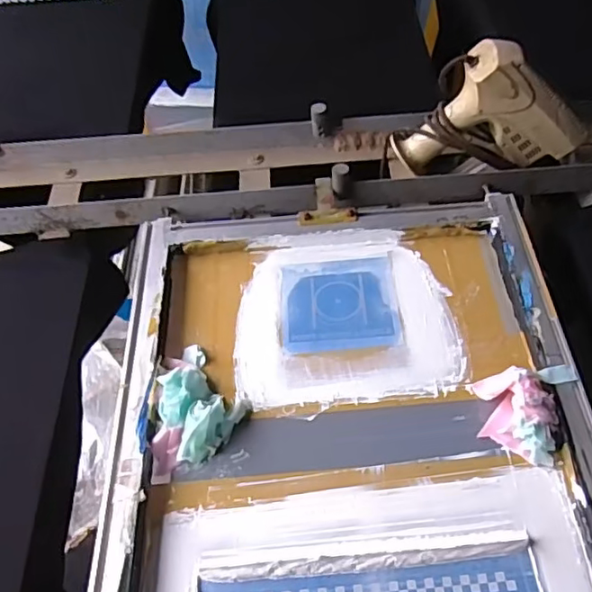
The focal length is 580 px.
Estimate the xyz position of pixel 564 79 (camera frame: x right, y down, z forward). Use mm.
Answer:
(846, -678, 1824)

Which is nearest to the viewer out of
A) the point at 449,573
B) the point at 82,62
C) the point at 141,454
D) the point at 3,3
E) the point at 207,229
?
the point at 449,573

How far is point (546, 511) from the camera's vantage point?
576mm

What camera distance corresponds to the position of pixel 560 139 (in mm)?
898

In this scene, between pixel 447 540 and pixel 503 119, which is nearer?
pixel 447 540

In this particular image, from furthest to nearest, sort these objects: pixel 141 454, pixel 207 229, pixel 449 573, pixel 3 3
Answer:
1. pixel 3 3
2. pixel 207 229
3. pixel 141 454
4. pixel 449 573

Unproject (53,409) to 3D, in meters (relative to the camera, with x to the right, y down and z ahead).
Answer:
(-0.296, 0.141, 0.718)

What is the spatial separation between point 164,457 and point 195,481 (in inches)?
1.83

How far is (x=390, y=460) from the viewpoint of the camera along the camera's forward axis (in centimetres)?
64.9

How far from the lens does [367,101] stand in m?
1.277

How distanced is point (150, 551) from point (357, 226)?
0.502m

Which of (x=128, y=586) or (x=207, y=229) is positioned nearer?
(x=128, y=586)

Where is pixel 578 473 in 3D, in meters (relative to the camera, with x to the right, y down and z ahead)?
(0.298, 0.188, 0.582)

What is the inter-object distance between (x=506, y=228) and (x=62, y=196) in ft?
2.339

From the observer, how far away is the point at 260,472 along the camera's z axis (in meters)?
0.646

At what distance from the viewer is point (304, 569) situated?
558 millimetres

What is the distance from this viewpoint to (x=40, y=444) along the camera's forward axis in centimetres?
68.9

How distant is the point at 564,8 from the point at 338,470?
167.2 cm

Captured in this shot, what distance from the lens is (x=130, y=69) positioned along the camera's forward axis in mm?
1204

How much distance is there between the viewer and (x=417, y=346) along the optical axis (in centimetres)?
72.5

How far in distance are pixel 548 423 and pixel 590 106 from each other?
114.6 cm

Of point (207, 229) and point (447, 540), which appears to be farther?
point (207, 229)

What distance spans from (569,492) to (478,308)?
10.22 inches
